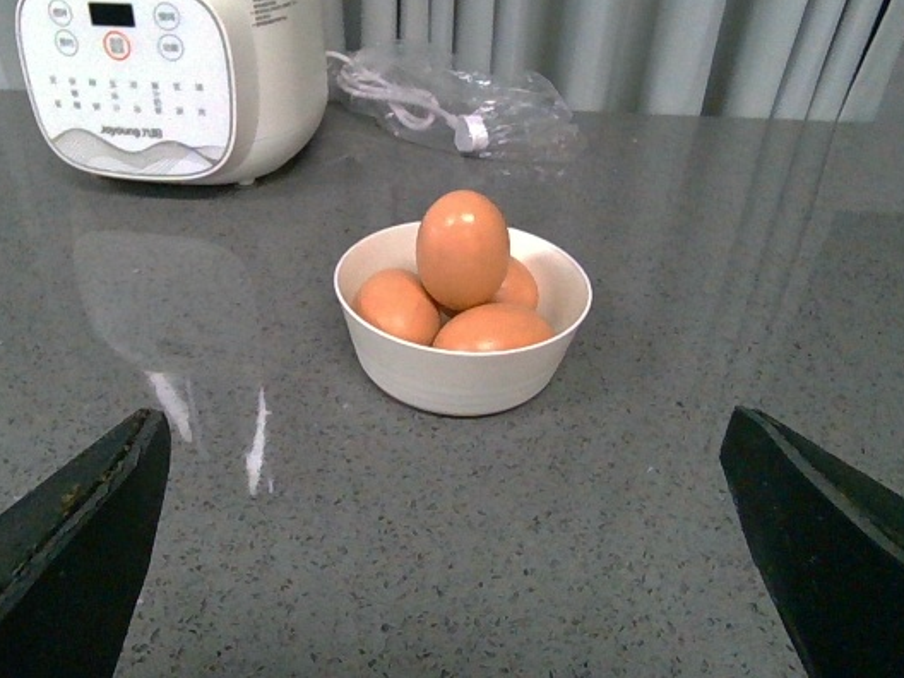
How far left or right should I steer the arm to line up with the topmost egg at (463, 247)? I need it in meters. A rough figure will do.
About 0.03 m right, I think.
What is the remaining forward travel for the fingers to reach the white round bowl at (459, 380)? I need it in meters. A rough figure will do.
0.15 m from the fingertips.
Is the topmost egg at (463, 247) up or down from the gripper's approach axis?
Move the gripper down.
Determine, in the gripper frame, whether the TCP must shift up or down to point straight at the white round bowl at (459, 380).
Move down.
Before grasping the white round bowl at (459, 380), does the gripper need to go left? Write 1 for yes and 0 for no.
0
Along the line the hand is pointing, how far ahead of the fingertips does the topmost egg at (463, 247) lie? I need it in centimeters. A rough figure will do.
It's 19 cm.
